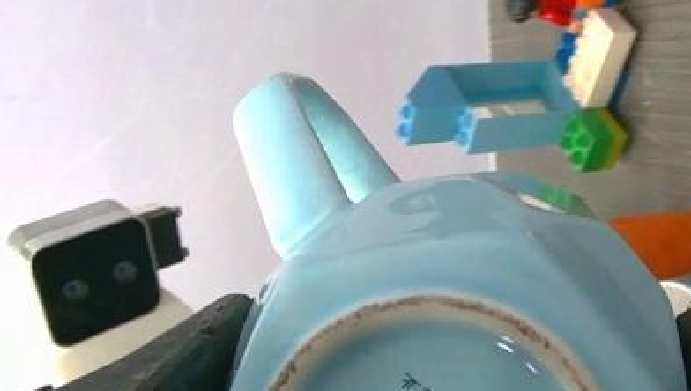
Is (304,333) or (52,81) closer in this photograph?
(304,333)

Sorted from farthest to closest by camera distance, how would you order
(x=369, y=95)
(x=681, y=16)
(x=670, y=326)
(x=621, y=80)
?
(x=369, y=95) → (x=621, y=80) → (x=681, y=16) → (x=670, y=326)

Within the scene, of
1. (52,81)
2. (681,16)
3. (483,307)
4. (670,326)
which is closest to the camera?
(483,307)

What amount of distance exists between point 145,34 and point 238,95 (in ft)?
0.314

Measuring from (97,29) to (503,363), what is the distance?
2.235ft

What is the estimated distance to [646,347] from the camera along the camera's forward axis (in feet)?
0.320

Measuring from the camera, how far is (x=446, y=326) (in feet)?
0.307

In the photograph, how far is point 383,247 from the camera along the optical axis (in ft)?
0.328

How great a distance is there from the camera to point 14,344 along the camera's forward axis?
73.7cm

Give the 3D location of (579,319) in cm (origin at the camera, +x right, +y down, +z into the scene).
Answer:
(2.9, 1.6, 9.2)

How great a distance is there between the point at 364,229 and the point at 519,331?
28mm

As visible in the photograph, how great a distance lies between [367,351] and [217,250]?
69.0 centimetres

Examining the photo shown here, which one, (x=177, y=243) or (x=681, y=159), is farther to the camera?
(x=681, y=159)

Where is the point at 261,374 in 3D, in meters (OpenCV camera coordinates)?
(-0.010, 0.023, 0.099)

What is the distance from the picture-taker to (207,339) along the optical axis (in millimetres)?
118

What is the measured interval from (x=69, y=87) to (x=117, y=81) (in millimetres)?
38

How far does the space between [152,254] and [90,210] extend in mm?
29

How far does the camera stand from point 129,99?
0.729 m

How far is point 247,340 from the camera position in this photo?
10.8 cm

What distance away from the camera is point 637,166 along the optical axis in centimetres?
51.9

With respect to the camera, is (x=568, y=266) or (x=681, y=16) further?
(x=681, y=16)

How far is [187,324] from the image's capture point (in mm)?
126

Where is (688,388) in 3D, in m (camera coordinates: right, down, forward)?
(0.054, 0.030, 0.112)
